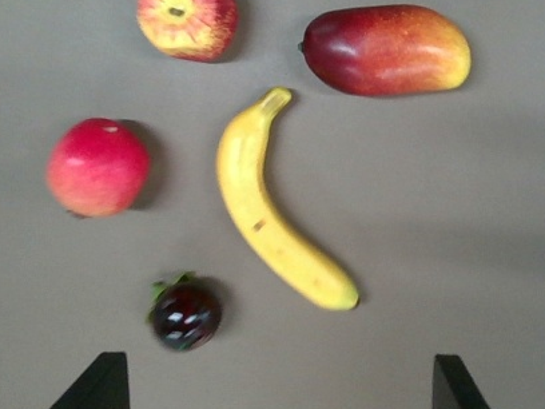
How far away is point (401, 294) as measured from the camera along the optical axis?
1.457ft

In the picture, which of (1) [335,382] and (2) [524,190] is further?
(1) [335,382]

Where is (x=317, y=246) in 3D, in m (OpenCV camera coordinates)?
(0.040, 0.036, 0.451)

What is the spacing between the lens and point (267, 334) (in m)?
0.481

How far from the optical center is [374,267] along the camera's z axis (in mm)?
444

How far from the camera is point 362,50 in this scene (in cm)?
35.4

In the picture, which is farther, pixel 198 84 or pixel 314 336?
pixel 314 336

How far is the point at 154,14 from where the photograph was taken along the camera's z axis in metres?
0.371

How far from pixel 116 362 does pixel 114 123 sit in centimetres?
31.2

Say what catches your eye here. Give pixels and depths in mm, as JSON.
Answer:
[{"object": "apple", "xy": [189, 10], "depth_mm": 366}, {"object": "banana", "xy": [249, 194], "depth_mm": 417}, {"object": "pink-red fruit", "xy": [99, 167], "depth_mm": 410}]

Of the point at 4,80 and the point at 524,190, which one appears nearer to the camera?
the point at 524,190

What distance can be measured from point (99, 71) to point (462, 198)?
32.7 cm

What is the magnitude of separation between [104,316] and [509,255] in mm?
375

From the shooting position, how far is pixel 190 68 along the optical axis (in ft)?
1.439

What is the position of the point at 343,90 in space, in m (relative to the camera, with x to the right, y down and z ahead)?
(0.054, -0.086, 0.385)

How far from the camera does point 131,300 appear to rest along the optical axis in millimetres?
504

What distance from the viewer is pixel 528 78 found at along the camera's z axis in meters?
0.381

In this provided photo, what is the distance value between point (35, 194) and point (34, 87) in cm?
9.8
